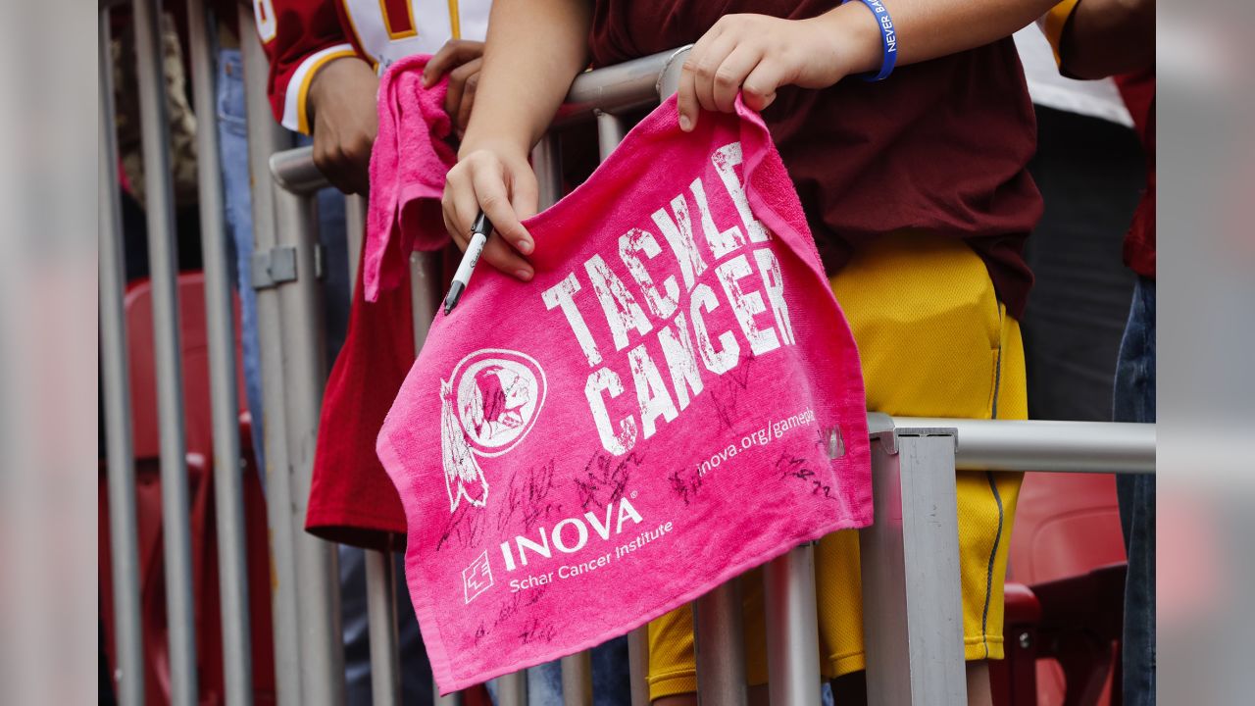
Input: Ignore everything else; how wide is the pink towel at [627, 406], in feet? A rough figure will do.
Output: 1
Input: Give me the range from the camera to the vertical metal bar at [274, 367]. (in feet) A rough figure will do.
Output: 7
